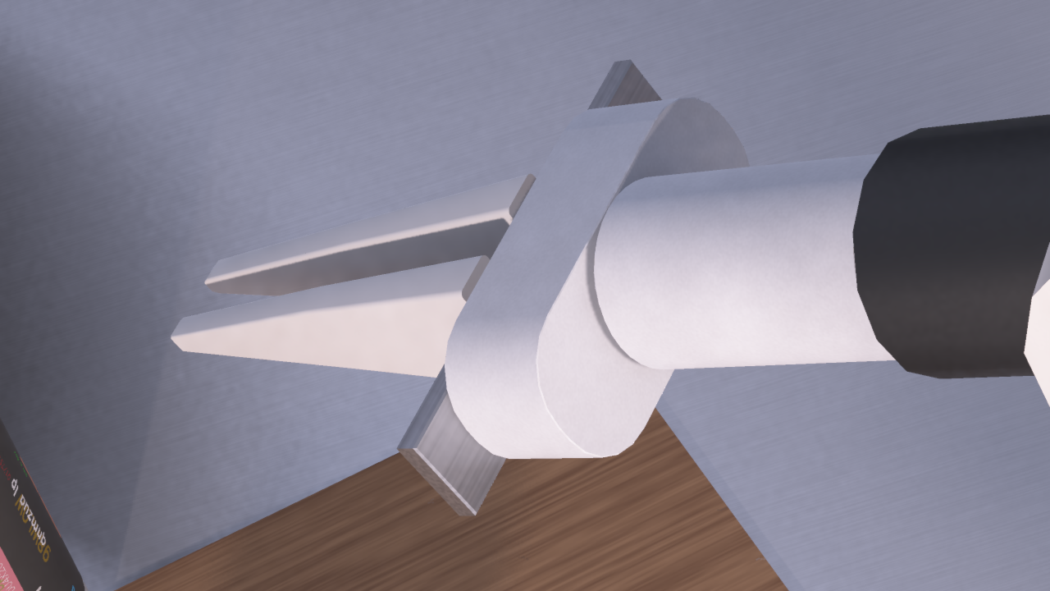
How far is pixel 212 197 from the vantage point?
112.7 cm

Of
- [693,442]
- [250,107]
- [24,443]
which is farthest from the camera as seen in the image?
[250,107]

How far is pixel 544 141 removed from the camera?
43.38 inches

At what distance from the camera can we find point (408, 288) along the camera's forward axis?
2.187ft

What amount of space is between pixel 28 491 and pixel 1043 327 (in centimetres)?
47.0

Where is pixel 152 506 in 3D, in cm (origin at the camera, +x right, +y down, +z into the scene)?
(-12.6, 7.2, 100.8)

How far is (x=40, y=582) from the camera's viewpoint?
3.043 feet

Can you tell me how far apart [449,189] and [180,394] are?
128 mm

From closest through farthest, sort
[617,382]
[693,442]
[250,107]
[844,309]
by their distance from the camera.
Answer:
[844,309], [617,382], [693,442], [250,107]

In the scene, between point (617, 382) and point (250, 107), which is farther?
point (250, 107)

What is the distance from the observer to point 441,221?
2.226ft

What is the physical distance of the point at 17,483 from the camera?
0.915 m

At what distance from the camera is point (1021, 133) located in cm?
55.9

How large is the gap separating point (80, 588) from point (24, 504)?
0.161ft

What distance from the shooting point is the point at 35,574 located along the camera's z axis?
0.925 metres

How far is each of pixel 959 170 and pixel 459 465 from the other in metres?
0.137

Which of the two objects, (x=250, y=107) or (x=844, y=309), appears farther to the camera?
(x=250, y=107)

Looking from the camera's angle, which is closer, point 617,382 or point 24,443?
point 617,382

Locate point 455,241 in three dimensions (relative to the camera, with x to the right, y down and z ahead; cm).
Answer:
(-1.6, -1.2, 68.0)

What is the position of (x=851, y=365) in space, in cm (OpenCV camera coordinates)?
(10.7, 2.3, 97.4)

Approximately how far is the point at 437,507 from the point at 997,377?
186mm

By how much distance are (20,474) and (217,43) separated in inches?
12.83

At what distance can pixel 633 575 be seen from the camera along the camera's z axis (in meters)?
0.926
